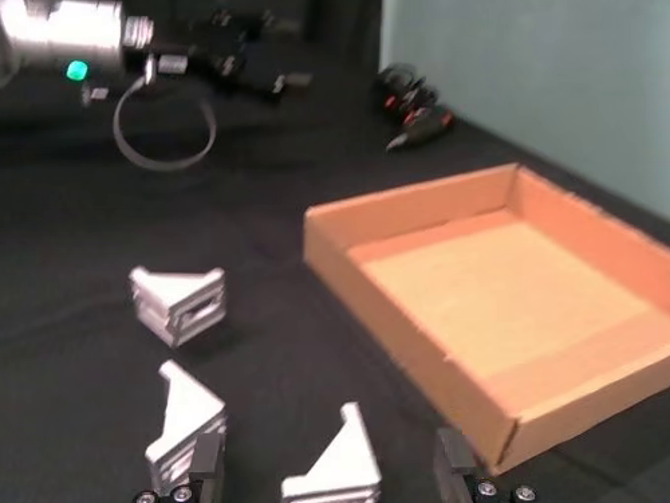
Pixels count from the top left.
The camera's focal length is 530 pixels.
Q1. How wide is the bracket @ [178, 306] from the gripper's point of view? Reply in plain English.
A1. It measures about 5.4cm.

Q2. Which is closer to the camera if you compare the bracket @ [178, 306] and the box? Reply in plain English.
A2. the bracket

